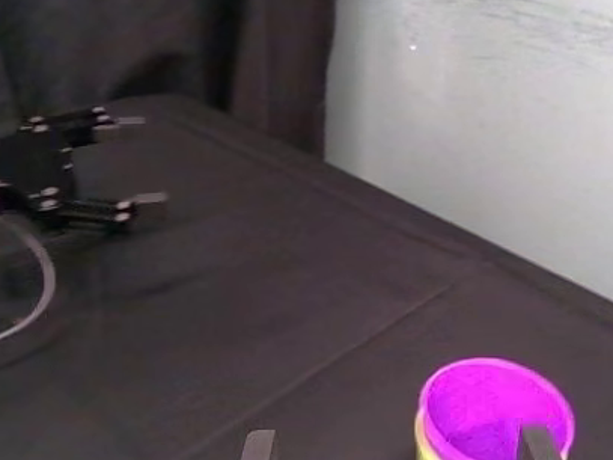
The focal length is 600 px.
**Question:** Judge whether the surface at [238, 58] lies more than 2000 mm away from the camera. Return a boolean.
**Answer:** False

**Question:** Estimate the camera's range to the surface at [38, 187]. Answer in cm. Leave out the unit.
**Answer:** 37.4

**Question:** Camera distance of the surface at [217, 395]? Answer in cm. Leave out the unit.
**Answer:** 37.9

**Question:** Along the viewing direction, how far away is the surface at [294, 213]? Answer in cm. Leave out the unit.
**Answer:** 58.4

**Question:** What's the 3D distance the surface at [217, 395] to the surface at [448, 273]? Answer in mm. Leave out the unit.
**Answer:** 220

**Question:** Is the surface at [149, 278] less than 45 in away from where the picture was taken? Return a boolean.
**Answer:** True

